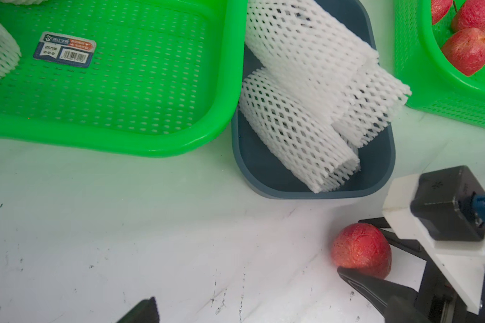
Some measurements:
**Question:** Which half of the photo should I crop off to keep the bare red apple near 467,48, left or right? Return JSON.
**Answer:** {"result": "left"}

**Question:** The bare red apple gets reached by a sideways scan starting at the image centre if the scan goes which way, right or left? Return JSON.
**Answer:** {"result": "right"}

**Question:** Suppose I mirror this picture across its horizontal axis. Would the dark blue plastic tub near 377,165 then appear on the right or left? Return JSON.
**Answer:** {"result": "right"}

